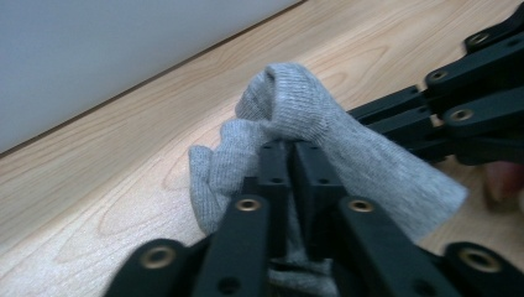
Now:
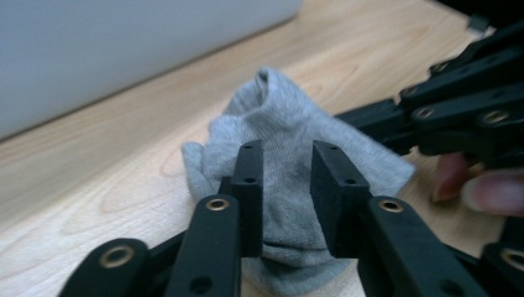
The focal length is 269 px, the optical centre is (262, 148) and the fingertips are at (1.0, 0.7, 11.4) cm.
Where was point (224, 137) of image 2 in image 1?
[237, 145]
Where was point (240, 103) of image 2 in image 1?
[253, 100]
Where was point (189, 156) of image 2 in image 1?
[196, 162]
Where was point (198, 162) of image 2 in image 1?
[205, 171]
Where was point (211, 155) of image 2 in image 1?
[221, 165]
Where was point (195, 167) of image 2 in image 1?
[201, 177]
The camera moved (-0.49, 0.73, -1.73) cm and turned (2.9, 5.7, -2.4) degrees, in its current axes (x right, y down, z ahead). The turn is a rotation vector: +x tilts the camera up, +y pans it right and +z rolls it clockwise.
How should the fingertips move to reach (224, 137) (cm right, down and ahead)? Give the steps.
Match in image 1: (237, 145)
Lens distortion: small
With the camera's turn undone = (237, 145) rotated by (-2.9, -5.7, 2.4) degrees = (210, 157)
Disparity in y = 157 − 137 = 20 px
Pixels from centre = 157 − 148 = 9 px
Depth = (focal length × move down − pixels from centre × move ahead) / disparity = (269 × 0.73 − 9 × (-1.73)) / 20 = (196.37 − (-15.57)) / 20 = 211.94 / 20 = 10.6 cm
Right of the camera = (x − centre x) × depth / focal length = (224 − 262) × 10.6 / 269 = -1.5 cm
Down from the camera = (y − centre y) × depth / focal length = (137 − 148) × 10.6 / 269 = -0.4 cm
Offset = (right, down, depth) − fingertips = (-1.5, -0.4, 10.6) − (1.0, 0.7, 11.4) = (-2.5, -1.1, -0.8) cm
Between the fingers? maybe
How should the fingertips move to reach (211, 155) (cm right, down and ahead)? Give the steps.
Match in image 1: (221, 165)
Lens distortion: small
With the camera's turn undone = (221, 165) rotated by (-2.9, -5.7, 2.4) degrees = (192, 177)
Disparity in y = 177 − 155 = 22 px
Pixels from centre = 177 − 148 = 29 px
Depth = (focal length × move down − pixels from centre × move ahead) / disparity = (269 × 0.73 − 29 × (-1.73)) / 22 = (196.37 − (-50.17)) / 22 = 246.54 / 22 = 11.2 cm
Right of the camera = (x − centre x) × depth / focal length = (211 − 262) × 11.2 / 269 = -2.1 cm
Down from the camera = (y − centre y) × depth / focal length = (155 − 148) × 11.2 / 269 = 0.3 cm
Offset = (right, down, depth) − fingertips = (-2.1, 0.3, 11.2) − (1.0, 0.7, 11.4) = (-3.1, -0.4, -0.2) cm
Between the fingers? maybe
